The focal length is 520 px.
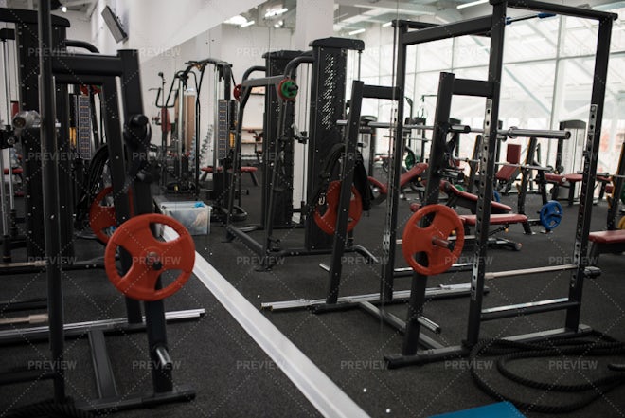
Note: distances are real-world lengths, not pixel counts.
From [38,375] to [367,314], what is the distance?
1.83 m

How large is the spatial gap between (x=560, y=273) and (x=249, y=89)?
9.71 feet

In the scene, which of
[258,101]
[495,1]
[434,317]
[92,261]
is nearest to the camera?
[495,1]

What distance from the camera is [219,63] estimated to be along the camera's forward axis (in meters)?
5.75

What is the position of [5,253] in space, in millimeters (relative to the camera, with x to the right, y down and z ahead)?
(-2215, 321, 3748)

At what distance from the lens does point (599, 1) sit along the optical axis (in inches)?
258

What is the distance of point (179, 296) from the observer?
3.40m

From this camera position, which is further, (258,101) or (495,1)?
(258,101)

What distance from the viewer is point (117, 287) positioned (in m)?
1.80

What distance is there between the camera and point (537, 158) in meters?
7.78

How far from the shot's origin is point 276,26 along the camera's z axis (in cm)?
591

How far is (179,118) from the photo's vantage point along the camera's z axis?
23.9 ft

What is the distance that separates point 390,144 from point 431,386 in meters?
1.14

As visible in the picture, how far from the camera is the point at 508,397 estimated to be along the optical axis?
7.23 ft

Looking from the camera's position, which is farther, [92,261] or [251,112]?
[251,112]

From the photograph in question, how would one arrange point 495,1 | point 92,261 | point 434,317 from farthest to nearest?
point 92,261 > point 434,317 > point 495,1

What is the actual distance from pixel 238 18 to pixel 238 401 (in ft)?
15.9

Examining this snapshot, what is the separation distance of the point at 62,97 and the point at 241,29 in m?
2.95

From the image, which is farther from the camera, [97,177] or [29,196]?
[29,196]

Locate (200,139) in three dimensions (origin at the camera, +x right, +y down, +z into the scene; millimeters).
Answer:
(-1452, -895, 6730)

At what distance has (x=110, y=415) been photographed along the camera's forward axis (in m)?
1.99

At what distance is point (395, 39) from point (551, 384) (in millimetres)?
1889

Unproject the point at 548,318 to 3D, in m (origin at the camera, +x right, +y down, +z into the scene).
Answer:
(1.46, 0.68, 3.22)
